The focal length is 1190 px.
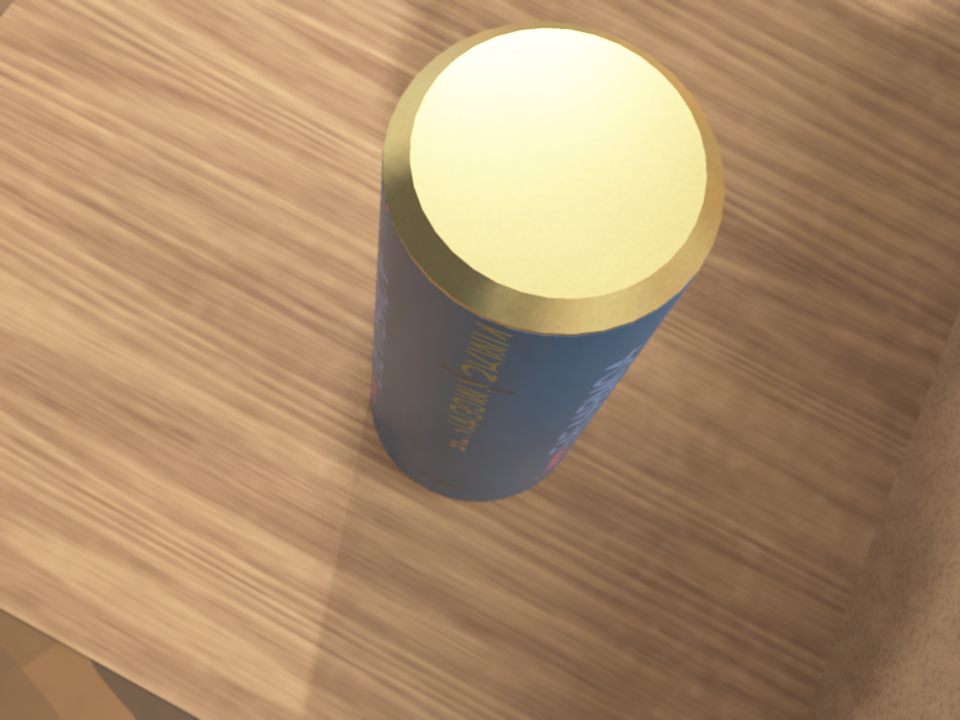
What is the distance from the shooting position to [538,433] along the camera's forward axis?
232 mm

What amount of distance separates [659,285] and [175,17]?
0.685 feet

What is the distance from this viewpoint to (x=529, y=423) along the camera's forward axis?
22.3 centimetres

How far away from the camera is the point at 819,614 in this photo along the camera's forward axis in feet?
0.977

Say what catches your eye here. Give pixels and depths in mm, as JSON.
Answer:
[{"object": "can", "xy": [529, 247], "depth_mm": 174}]

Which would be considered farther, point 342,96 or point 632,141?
point 342,96

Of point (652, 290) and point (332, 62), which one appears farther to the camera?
point (332, 62)

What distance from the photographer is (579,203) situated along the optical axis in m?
0.177

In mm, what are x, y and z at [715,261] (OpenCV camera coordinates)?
(64, -27, 325)

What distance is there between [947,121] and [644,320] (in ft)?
0.689

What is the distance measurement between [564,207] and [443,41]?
17.6 centimetres

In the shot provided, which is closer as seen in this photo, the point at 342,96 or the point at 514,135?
the point at 514,135

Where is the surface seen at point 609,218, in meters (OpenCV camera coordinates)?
(0.019, -0.021, 0.177)

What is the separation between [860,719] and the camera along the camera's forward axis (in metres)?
0.257

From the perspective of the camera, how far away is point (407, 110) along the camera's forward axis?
7.12 inches

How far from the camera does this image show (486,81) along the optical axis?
182 millimetres

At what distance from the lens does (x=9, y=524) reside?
0.934ft
